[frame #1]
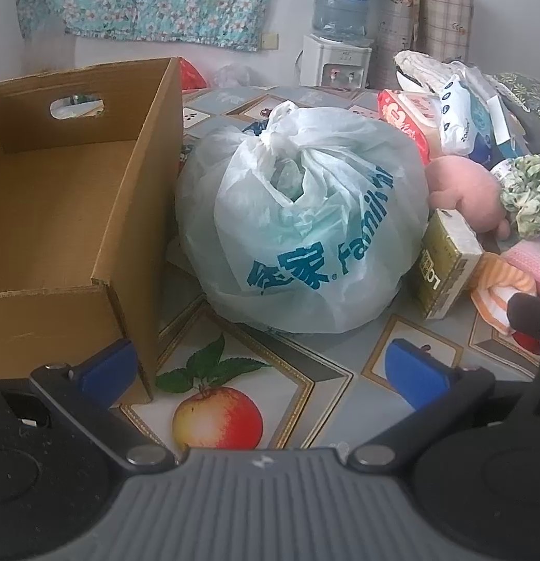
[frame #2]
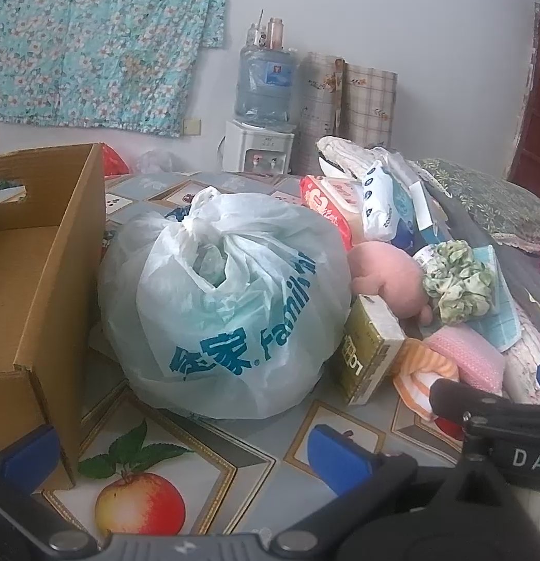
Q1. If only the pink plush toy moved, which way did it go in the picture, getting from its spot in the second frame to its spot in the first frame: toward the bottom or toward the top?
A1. Toward the top.

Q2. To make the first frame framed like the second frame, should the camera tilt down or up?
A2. Up.

